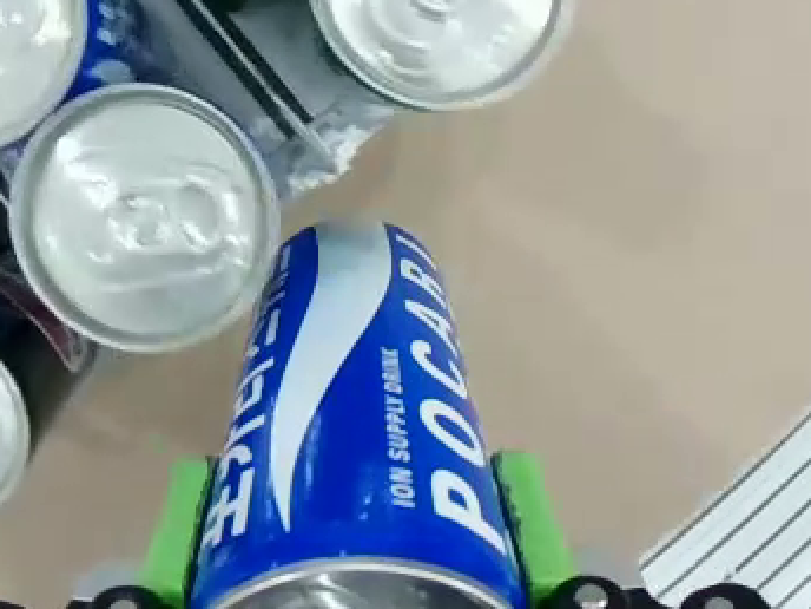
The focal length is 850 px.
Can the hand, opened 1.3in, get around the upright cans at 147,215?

No.

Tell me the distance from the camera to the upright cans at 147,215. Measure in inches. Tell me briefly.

It's 6.3in away.

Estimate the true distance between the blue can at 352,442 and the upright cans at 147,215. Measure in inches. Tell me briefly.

About 2.6in apart.

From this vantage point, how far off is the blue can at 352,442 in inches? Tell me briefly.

It's roughly 4.7in from the lens.

